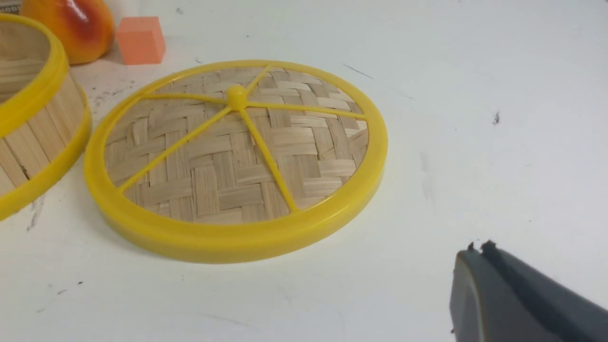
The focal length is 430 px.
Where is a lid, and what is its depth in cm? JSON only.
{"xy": [235, 160], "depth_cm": 29.1}
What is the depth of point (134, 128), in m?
0.32
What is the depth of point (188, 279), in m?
0.26
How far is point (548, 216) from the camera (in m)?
0.28
